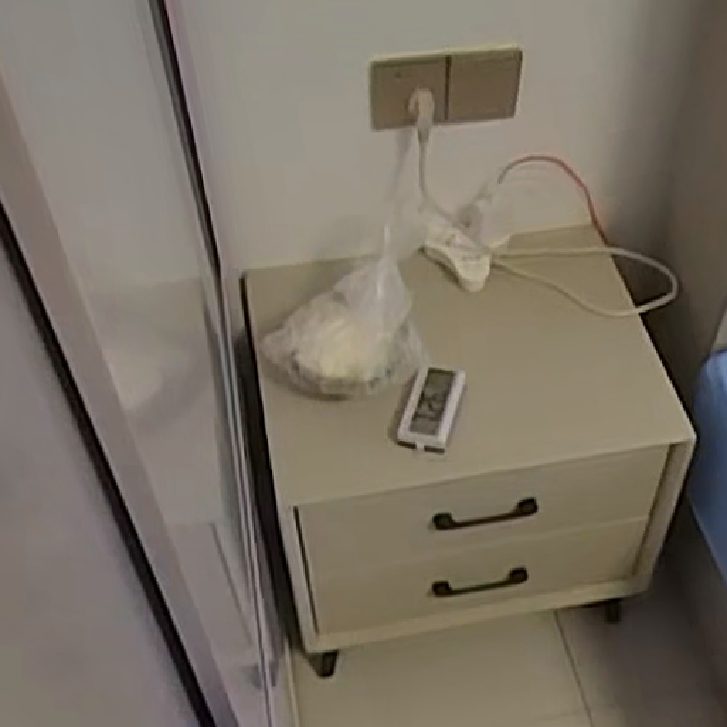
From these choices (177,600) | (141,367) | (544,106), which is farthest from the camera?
(544,106)

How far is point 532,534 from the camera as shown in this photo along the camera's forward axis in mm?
1279

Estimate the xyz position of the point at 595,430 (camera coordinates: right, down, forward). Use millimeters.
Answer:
(261, 75, 1164)

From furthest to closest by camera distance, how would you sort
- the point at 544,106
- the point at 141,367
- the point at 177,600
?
the point at 544,106 > the point at 141,367 > the point at 177,600

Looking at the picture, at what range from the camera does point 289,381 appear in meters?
1.19

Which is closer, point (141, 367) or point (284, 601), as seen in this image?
point (141, 367)

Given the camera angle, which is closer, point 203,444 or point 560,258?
point 203,444

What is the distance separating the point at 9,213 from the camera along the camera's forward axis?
35.5cm

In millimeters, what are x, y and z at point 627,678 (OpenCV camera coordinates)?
(365, 435, 1405)

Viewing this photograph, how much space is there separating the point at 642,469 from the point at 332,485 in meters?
0.37

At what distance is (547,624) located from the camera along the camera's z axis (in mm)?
1404

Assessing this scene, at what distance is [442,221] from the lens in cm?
131.1

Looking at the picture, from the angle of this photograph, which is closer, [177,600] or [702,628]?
[177,600]

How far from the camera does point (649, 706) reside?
1.40 meters

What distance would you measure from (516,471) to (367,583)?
0.28 metres

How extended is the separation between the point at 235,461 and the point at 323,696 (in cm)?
40.6

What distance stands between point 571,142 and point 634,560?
1.802 ft

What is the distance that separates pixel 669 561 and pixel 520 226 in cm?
49.6

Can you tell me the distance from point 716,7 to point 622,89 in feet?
0.50

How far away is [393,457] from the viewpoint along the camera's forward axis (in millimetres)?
1154

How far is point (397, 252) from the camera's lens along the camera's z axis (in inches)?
47.69

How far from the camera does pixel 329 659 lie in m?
1.39

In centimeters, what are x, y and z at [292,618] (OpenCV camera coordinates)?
(-9.3, 33.3, 135.0)
